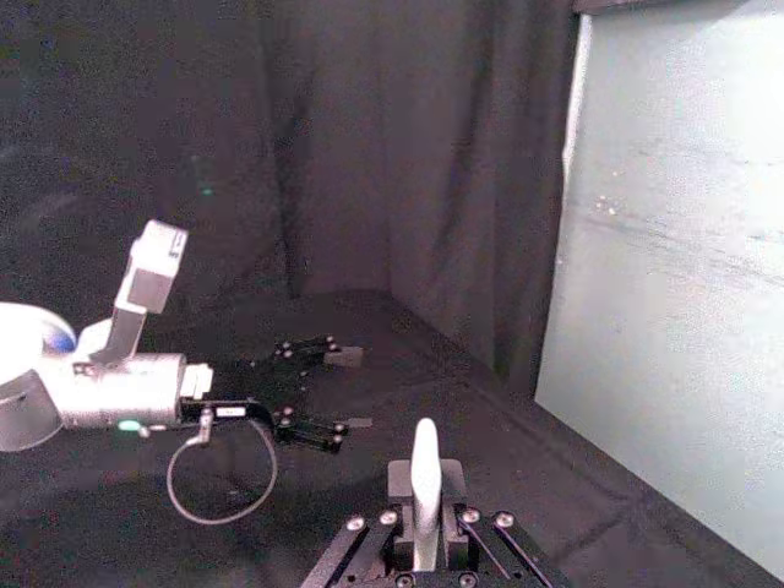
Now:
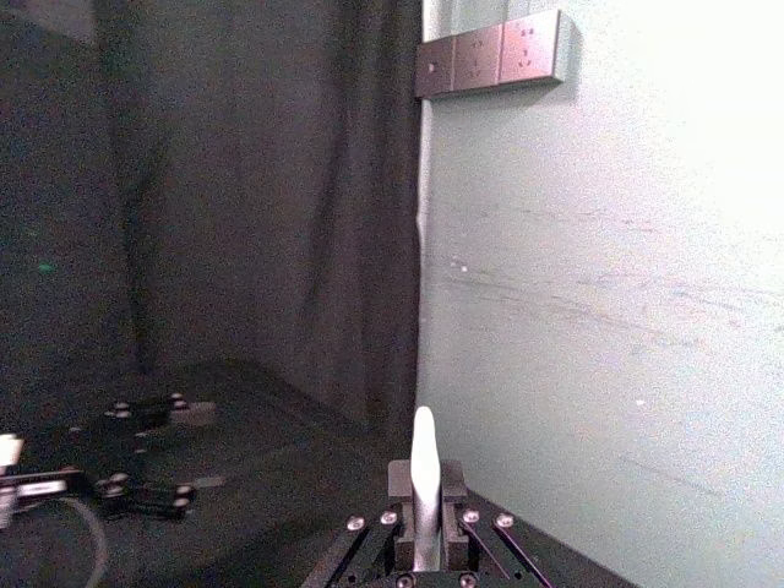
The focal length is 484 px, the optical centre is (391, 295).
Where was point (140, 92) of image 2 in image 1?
[290, 28]
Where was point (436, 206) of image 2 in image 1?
[585, 139]
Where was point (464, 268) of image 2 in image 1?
[612, 211]
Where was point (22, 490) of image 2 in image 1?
[217, 412]
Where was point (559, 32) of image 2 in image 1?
out of view
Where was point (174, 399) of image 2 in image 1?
[329, 342]
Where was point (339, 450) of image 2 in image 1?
[469, 390]
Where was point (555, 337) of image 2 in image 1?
[711, 294]
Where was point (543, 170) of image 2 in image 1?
[725, 101]
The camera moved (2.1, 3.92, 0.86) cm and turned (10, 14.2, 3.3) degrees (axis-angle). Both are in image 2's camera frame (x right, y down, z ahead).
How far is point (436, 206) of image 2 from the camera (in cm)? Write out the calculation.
Same point in image 1: (585, 139)
Lens distortion: small
Without the rotation = (585, 139) rotated by (-10, -14.2, -3.3) degrees = (445, 228)
Parallax in y = 228 - 206 = 22 px
Pixels from centre = 228 - 295 = -67 px
Depth = (focal length · move down - pixels from centre · move ahead) / parallax = (484 · 3.92 - (-67) · 0.86) / 22 = (1897.28 - (-57.62)) / 22 = 1954.9 / 22 = 88.9 cm
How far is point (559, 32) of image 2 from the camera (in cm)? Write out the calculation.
Same point in image 1: out of view, so can't triangulate
Depth by eye ≈ 65.8 cm
